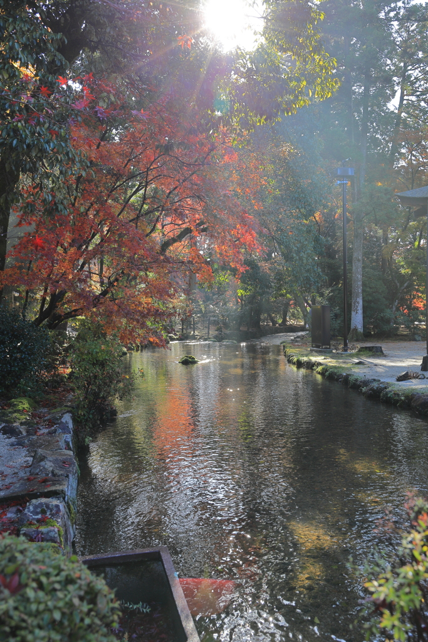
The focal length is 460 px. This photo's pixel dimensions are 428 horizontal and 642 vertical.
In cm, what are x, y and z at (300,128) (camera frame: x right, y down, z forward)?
(365, -811, 1955)

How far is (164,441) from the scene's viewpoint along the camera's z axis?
836 centimetres

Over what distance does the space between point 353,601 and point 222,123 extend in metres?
9.29

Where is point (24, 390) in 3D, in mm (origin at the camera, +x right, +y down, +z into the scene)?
(-3418, 1258, 8336)

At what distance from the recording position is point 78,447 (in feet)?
26.0

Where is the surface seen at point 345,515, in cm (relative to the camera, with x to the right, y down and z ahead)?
(149, 220, 526)

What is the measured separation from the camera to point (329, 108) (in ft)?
91.4

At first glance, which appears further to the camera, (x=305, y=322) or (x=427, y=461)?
(x=305, y=322)

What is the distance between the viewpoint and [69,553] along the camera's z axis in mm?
4012

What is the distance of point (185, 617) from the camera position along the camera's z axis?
9.87 ft

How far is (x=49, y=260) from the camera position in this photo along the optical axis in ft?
25.5

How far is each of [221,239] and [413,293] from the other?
19855 mm

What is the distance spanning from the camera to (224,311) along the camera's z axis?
37.6m

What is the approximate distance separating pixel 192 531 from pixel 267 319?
120 ft

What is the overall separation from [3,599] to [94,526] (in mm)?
3908

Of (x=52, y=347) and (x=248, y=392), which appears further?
(x=248, y=392)

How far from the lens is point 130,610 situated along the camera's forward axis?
11.5 feet

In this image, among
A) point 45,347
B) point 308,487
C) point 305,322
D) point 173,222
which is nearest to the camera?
point 308,487

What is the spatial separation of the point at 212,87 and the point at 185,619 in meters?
8.83

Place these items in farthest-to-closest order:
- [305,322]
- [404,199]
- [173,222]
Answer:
[305,322], [404,199], [173,222]

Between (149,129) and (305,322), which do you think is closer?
(149,129)

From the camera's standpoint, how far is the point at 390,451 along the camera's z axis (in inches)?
292

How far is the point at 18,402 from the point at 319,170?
1660cm
